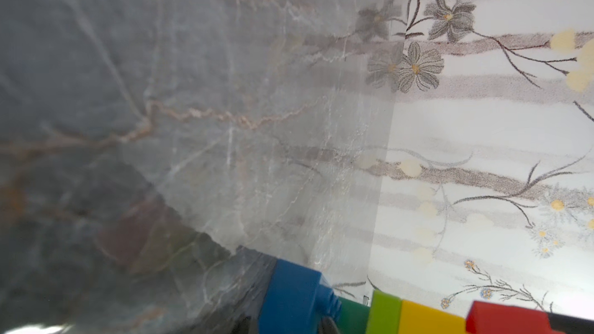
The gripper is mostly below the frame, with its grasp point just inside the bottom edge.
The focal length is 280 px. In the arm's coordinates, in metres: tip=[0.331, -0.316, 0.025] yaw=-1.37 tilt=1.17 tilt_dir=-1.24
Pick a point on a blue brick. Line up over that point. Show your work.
Blue brick: at (288, 300)
Spot straight below the gripper: (249, 320)
Offset right in the image ≈ 0.013 m
Offset up in the image ≈ 0.002 m
Image right, in the arm's axes = (cos(yaw), sin(yaw)) = (cos(-1.37), sin(-1.37)) = (0.199, -0.980)
Image up, in the arm's axes = (-sin(yaw), cos(yaw)) = (0.980, 0.199)
Move = offset right · image right + offset up · image up = 0.013 · (0.199, -0.980) + 0.002 · (0.980, 0.199) = (0.005, -0.012) m
New position = tip + move = (0.331, -0.316) + (0.005, -0.012) = (0.336, -0.328) m
Distance to move = √(0.005² + (-0.012)²) = 0.013 m
Lined up before moving (within 0.02 m)? 0.013 < 0.02, so yes
